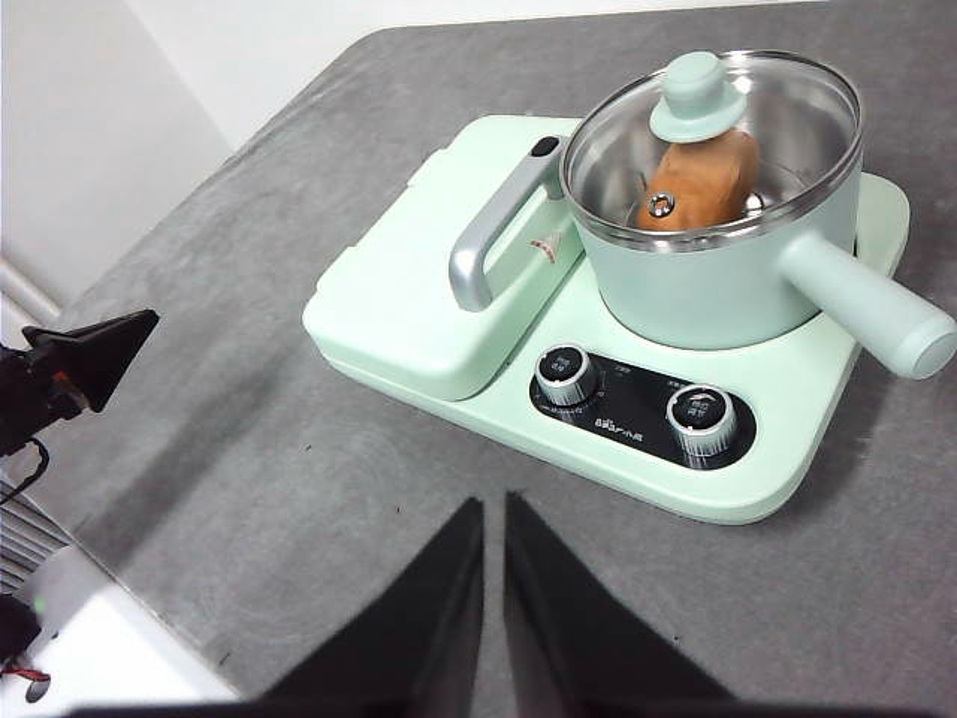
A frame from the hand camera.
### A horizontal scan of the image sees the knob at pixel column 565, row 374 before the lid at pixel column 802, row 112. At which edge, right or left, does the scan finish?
Right.

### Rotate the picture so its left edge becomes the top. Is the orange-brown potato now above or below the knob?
Below.

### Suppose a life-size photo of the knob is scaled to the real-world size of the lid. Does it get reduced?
No.

